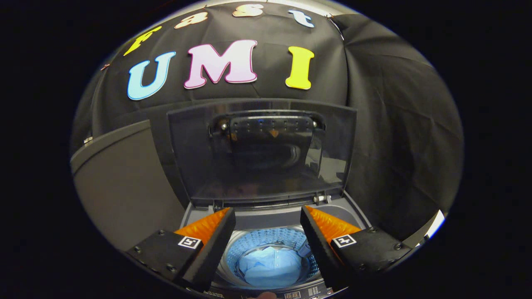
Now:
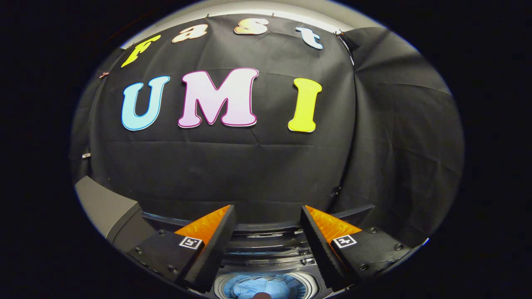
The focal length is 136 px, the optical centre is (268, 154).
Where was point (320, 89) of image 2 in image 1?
[312, 55]
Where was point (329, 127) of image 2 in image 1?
[324, 86]
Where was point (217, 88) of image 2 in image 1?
[220, 55]
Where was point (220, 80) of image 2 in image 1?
[222, 49]
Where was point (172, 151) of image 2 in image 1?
[178, 111]
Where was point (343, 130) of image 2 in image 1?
[338, 90]
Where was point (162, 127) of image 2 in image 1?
[168, 91]
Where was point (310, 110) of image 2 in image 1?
[305, 70]
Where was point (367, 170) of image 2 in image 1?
[363, 126]
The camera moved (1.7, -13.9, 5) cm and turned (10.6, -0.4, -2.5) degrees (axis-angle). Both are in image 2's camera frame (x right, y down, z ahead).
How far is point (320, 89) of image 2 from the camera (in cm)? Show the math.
Match in image 1: (312, 55)
Lens distortion: too large to triangulate
Depth ≈ 58.5 cm
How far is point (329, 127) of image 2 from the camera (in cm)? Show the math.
Match in image 1: (324, 86)
Lens distortion: too large to triangulate
Depth ≈ 64.9 cm
